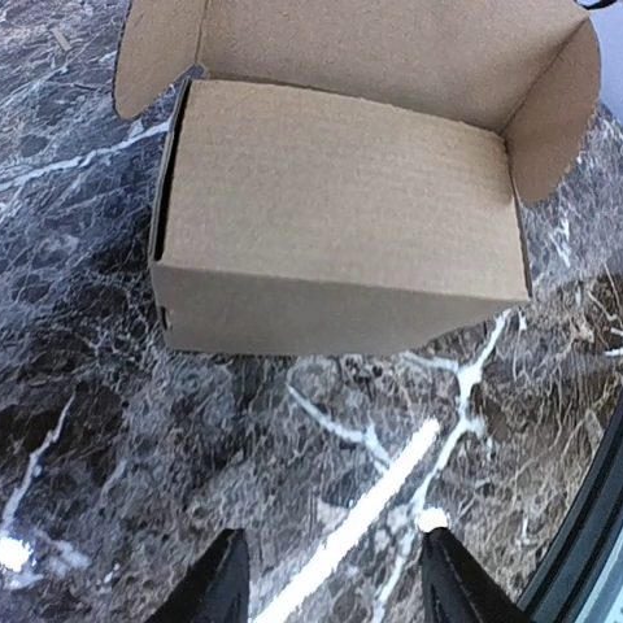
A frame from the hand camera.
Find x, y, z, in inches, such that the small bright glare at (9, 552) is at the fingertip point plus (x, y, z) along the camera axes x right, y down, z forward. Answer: (-5.5, 1.9, 1.7)
